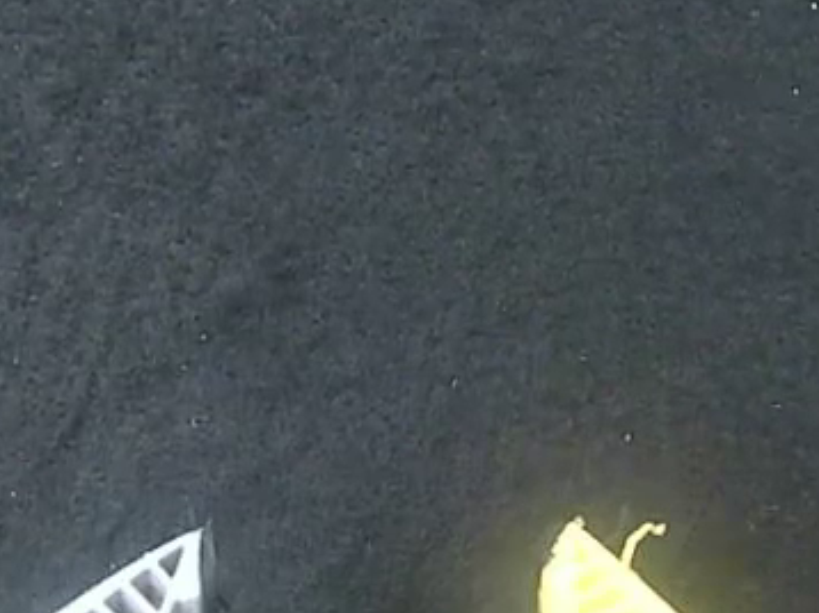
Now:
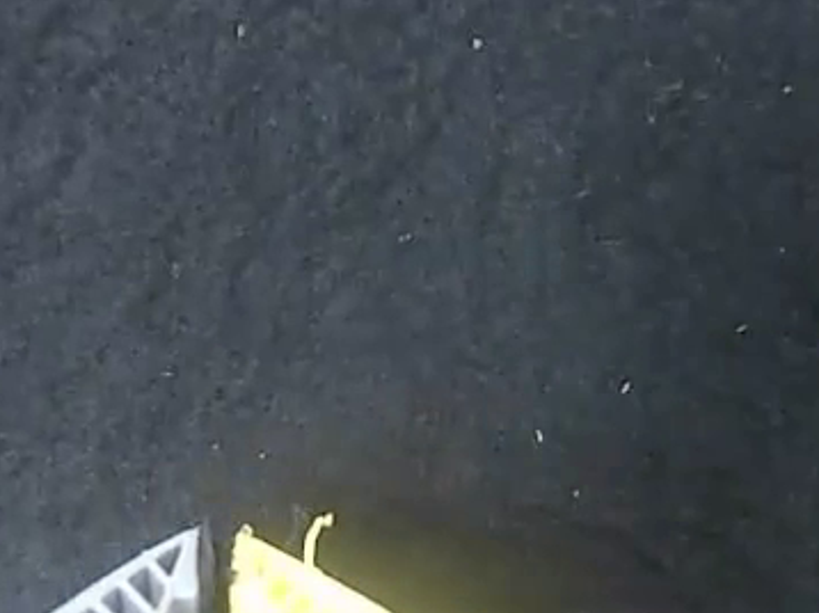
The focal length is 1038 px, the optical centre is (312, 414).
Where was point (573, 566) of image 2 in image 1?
out of view
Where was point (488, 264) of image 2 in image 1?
out of view
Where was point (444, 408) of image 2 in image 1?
out of view
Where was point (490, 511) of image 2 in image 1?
out of view
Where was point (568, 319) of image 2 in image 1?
out of view
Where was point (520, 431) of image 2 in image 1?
out of view
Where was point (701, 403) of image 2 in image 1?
out of view
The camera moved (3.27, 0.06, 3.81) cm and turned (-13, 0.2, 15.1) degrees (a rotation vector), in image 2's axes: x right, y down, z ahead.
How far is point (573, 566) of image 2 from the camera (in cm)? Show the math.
Same point in image 1: out of view, so can't triangulate
Depth: about 15.1 cm
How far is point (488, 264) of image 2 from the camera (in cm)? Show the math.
Same point in image 1: out of view, so can't triangulate
Depth: about 16.0 cm
